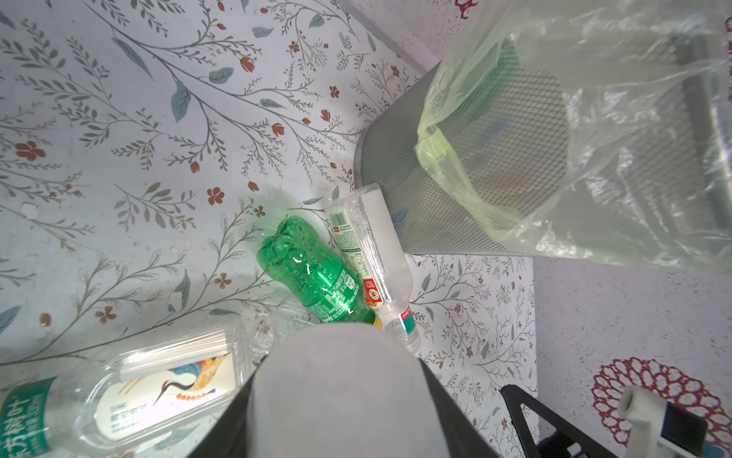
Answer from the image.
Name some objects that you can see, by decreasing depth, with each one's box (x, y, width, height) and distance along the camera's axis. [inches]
- clear plastic bottle: [326, 183, 95, 171]; 11.0 in
- green plastic bottle: [257, 216, 119, 108]; 9.4 in
- metal mesh trash bin: [355, 34, 377, 221]; 6.6 in
- clear plastic bottle: [0, 322, 251, 136]; 6.3 in

